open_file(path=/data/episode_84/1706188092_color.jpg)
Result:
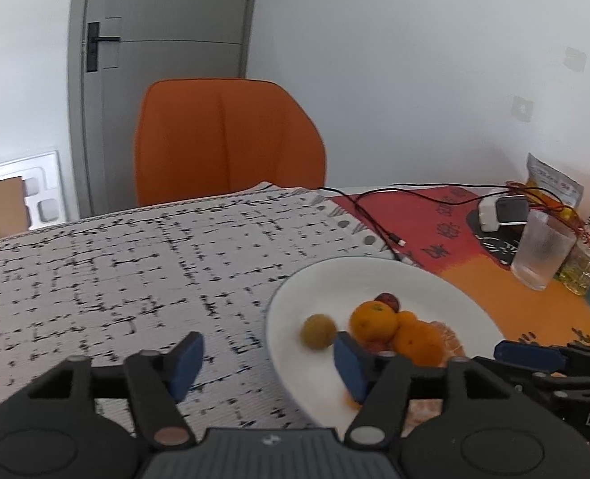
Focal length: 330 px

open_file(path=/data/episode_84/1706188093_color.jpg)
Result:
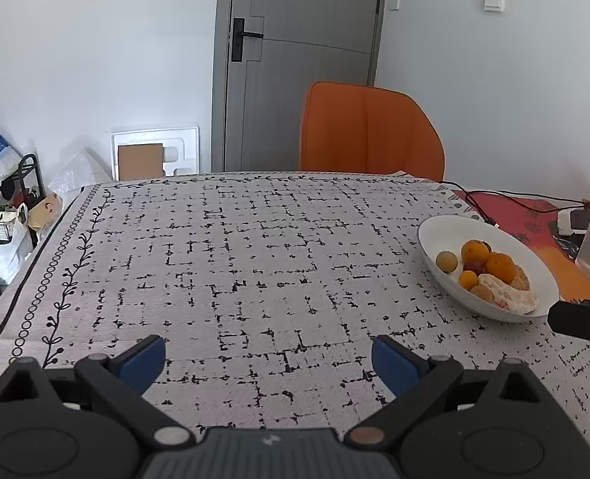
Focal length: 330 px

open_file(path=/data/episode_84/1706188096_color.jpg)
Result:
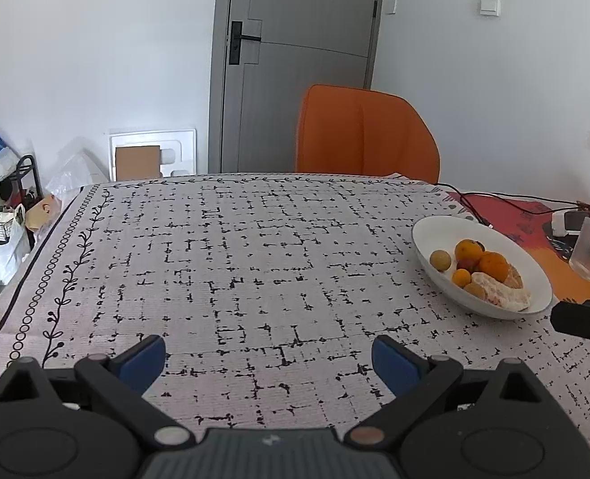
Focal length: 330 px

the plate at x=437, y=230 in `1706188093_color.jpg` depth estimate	42 cm
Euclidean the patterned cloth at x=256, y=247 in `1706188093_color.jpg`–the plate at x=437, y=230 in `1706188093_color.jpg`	24 cm
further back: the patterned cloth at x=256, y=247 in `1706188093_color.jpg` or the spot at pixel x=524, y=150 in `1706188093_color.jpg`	the spot at pixel x=524, y=150 in `1706188093_color.jpg`
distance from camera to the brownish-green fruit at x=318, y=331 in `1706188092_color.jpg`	24 cm
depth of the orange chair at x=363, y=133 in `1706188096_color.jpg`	92 cm
